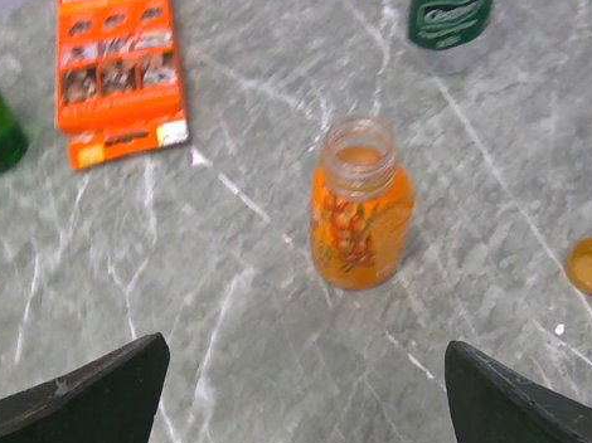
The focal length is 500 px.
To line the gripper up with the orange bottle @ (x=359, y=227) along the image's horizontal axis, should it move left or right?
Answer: Right.
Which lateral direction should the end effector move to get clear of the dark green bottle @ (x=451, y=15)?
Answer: Left.
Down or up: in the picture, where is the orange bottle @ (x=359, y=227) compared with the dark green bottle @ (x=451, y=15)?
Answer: Down.
